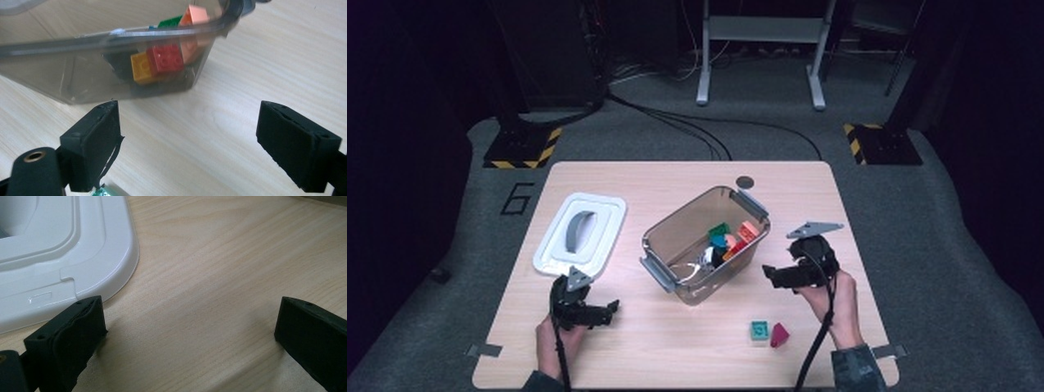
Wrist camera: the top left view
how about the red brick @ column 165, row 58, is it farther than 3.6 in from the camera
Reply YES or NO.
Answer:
YES.
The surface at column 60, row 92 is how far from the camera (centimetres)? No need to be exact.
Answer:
20 cm.
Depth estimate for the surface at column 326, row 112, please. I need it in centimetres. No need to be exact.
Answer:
23 cm.
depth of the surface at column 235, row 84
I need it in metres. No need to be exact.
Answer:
0.25 m.
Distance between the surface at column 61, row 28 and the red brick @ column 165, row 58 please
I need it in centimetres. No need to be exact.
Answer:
23 cm.
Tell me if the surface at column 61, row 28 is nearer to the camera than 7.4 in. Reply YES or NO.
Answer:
NO.
